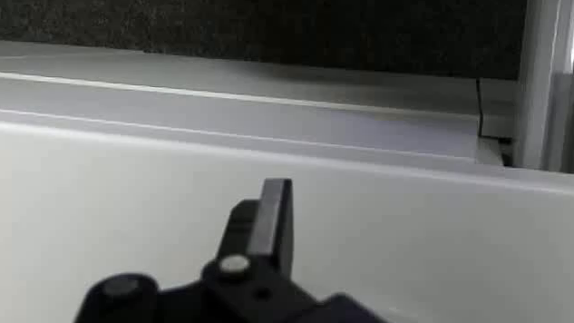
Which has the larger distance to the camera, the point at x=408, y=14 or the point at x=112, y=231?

the point at x=408, y=14

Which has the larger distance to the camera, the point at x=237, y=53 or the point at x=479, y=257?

the point at x=237, y=53

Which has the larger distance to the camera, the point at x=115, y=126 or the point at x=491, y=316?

the point at x=115, y=126

